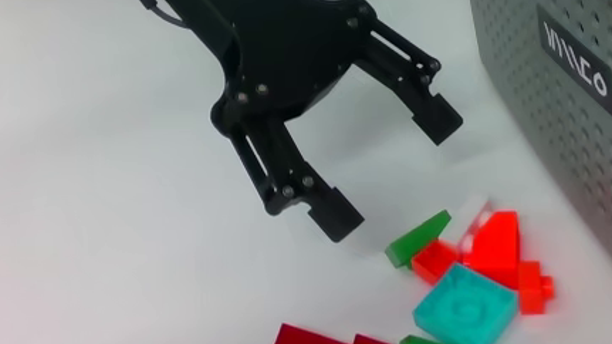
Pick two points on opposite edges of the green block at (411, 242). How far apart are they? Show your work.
Real size ≈ 3.5 cm
Opposite edges: (391, 262), (444, 210)
Size in the image = √((444 − 391)² + (262 − 210)²) = 74 px
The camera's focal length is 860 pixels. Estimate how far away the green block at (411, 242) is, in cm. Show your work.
Distance from the camera = focal length × real size ÷ size in the image = 860 × 3.5 ÷ 74 = 40.7 cm
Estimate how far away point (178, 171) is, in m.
0.480
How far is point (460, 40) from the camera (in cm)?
51.6
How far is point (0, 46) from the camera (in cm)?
63.5
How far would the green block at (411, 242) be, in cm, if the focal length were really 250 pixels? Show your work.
Distance from the camera = focal length × real size ÷ size in the image = 250 × 3.5 ÷ 74 = 11.8 cm
